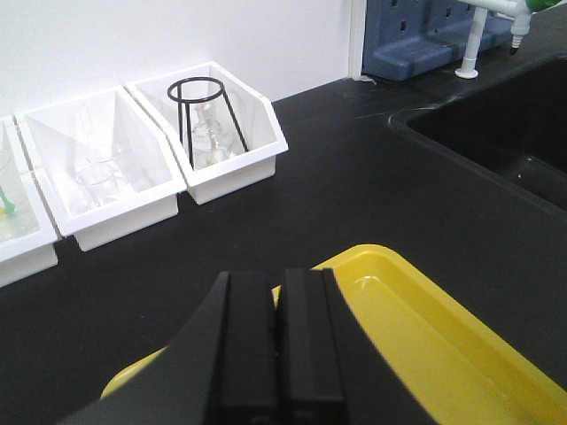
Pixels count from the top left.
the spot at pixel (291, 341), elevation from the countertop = 31 cm
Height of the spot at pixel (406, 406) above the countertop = 32 cm
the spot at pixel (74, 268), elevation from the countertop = 0 cm
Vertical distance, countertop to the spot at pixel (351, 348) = 31 cm
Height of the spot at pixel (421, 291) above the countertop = 3 cm
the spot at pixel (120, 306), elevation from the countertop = 0 cm
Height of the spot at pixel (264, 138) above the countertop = 6 cm
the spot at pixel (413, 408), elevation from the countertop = 32 cm
